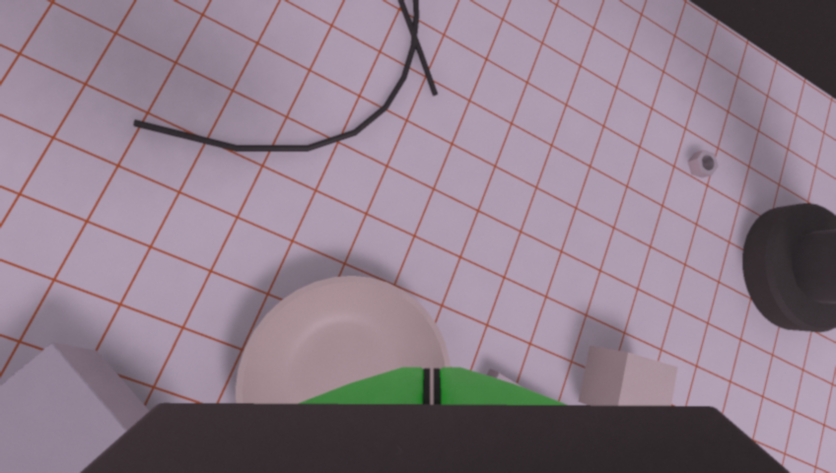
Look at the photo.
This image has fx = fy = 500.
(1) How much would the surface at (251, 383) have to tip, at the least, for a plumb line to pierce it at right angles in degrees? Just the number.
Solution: 50
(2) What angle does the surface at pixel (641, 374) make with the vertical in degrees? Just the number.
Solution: 90
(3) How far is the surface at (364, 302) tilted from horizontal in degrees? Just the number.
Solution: 39
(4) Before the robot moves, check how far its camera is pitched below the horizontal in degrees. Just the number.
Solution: 72
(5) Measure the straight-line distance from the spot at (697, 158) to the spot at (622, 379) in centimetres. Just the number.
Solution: 17
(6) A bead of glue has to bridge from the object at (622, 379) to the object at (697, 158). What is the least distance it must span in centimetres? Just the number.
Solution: 13
